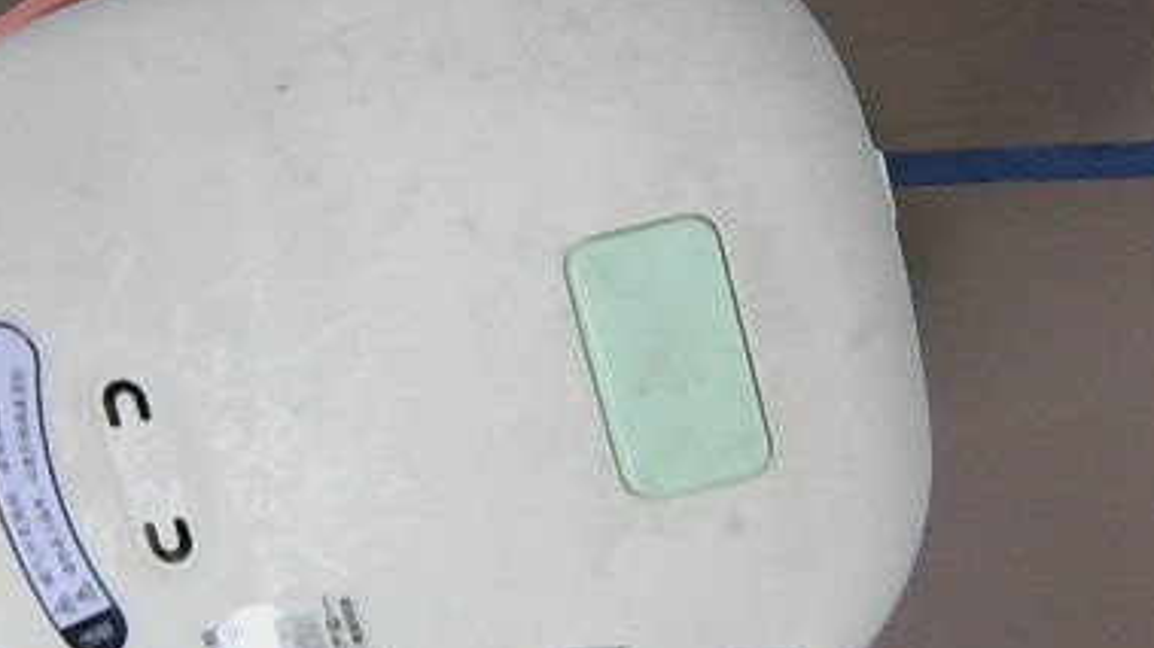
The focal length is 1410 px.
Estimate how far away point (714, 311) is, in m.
0.227
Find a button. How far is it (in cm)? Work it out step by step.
Position in the image: (650, 284)
Edges: (636, 229), (701, 489)
Span in pixels = sqrt((701 - 636)**2 + (489 - 229)**2) = 268 px
True span ~ 4.5 cm
Depth = focal length * true span / span in pixels = 1410 * 4.5 / 268 = 23.7 cm
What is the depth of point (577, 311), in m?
0.230
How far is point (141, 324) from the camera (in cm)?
24.1
